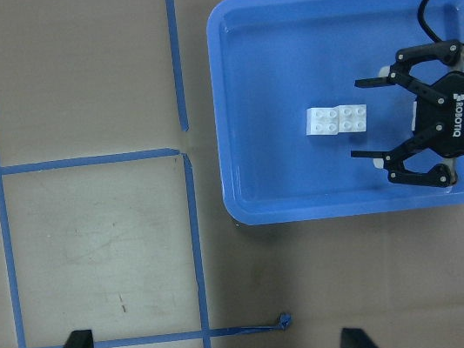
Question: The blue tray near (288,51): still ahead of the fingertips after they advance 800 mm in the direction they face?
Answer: No

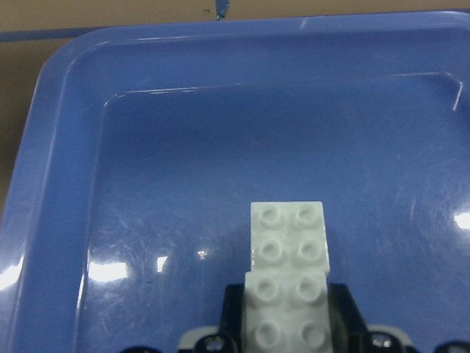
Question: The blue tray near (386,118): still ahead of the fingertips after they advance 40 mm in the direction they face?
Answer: Yes

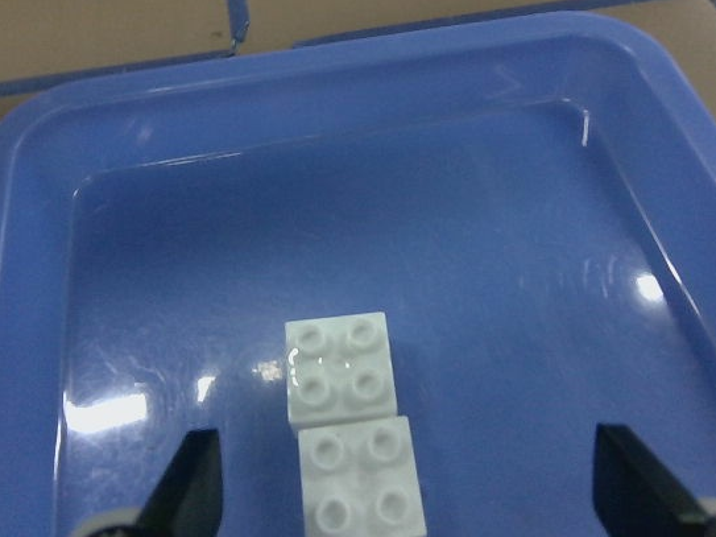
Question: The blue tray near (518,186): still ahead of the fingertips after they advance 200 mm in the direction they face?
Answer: No

